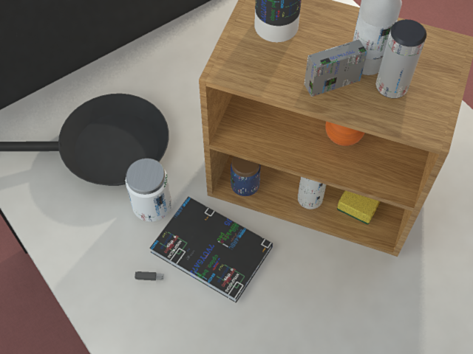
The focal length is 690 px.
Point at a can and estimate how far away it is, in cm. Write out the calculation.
Position in the image: (400, 57)
Edges: (384, 53), (416, 64)
Size in the image = sqrt((416 - 384)^2 + (64 - 53)^2) = 34 px
True size ≈ 5.0 cm
Distance = focal length * true size / size in the image = 690 * 5.0 / 34 = 101.5 cm
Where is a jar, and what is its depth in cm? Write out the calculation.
Position in the image: (148, 189)
Edges: (128, 193), (169, 186)
Size in the image = sqrt((169 - 128)^2 + (193 - 186)^2) = 42 px
True size ≈ 8.0 cm
Distance = focal length * true size / size in the image = 690 * 8.0 / 42 = 131.4 cm
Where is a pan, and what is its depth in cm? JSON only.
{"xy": [106, 138], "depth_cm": 155.8}
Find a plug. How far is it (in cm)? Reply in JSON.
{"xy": [148, 276], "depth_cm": 138.1}
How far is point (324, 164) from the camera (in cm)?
128.9
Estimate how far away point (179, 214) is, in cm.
144.1
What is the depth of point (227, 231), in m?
1.422
